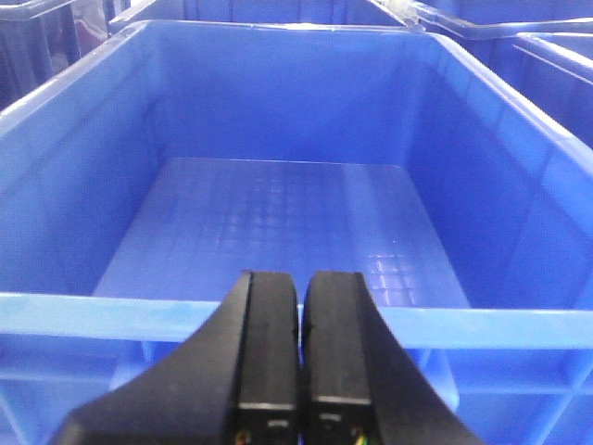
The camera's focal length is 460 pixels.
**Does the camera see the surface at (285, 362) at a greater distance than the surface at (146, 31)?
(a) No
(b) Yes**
a

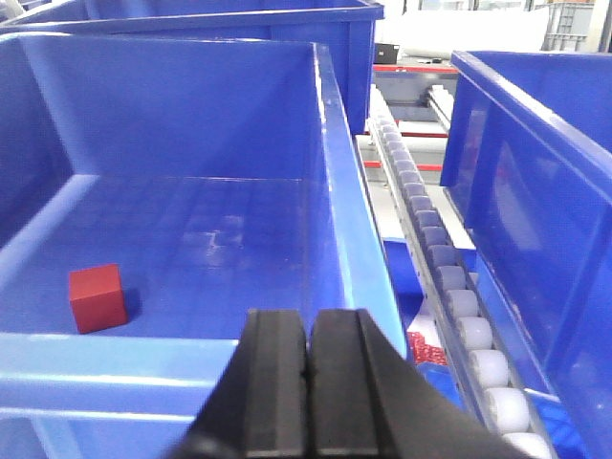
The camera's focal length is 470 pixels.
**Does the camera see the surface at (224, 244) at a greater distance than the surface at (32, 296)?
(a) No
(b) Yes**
b

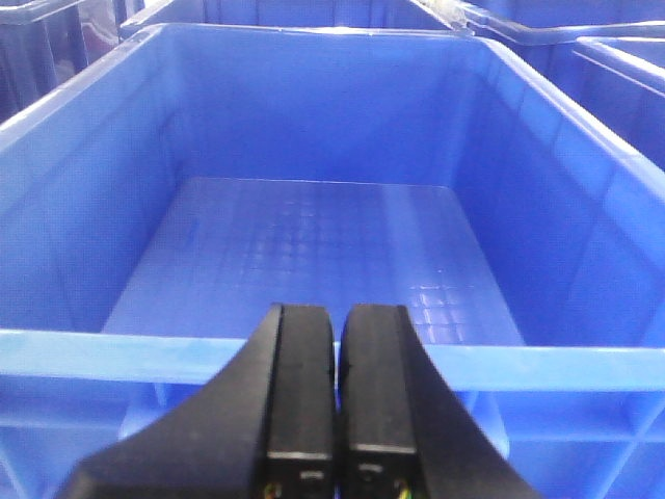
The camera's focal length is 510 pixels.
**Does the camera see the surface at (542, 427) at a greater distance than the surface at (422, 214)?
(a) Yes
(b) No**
b

